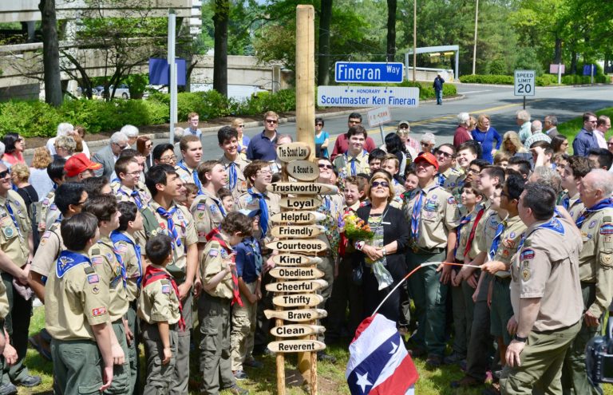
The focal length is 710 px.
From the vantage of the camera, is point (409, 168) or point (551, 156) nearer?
point (409, 168)

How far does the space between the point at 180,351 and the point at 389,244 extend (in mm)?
2560

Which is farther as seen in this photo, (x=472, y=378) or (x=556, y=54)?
(x=556, y=54)

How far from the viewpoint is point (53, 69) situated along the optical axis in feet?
78.2

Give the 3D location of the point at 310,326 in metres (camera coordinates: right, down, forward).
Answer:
(0.04, 1.24, 6.85)

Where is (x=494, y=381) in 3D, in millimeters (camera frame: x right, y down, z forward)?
(1877, 1841, 7105)

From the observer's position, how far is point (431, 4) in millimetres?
78250

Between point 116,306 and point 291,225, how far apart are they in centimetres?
194

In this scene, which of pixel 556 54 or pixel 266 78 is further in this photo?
pixel 556 54

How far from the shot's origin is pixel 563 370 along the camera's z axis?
6.39 m

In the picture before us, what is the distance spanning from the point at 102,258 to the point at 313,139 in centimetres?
256

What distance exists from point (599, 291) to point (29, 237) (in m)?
5.45

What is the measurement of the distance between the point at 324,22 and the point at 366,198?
28995 millimetres

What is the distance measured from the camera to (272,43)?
1777 inches

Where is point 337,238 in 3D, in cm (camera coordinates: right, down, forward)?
(34, 46, 787)

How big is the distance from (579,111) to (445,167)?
104 feet

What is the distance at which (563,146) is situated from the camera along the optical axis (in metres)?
11.0

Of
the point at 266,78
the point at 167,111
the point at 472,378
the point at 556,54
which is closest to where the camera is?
the point at 472,378

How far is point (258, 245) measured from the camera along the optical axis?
7406 mm

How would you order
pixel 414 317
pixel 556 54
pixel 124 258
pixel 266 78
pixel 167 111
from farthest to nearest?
1. pixel 556 54
2. pixel 266 78
3. pixel 167 111
4. pixel 414 317
5. pixel 124 258

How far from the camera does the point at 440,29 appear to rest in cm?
7850

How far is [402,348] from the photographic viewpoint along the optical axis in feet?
18.5

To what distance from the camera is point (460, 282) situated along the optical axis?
761cm
